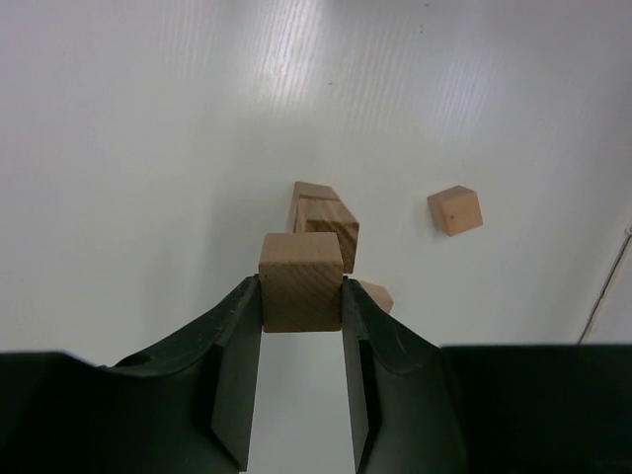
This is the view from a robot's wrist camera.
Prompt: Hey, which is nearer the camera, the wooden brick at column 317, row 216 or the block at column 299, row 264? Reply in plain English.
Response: Comparing the wooden brick at column 317, row 216 and the block at column 299, row 264, the smaller distance from the camera belongs to the block.

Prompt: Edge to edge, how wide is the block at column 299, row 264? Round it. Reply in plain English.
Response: A grasp on the block at column 299, row 264 requires a jaw opening of about 1 inch.

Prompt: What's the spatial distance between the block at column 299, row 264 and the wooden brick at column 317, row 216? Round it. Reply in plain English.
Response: The distance from the block at column 299, row 264 to the wooden brick at column 317, row 216 is 3 inches.

